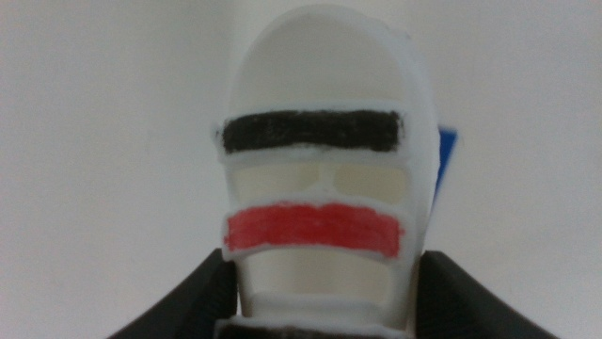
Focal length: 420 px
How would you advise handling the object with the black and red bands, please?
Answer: Grip it gently by its sides
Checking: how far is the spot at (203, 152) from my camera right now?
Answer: Approx. 0.270 m.
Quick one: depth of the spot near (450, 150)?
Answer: Approx. 0.227 m.
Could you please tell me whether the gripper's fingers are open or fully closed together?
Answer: Open, with the fingers apart
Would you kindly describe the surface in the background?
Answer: A plain, pale grey surface
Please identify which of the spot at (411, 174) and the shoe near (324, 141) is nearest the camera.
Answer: The shoe near (324, 141).
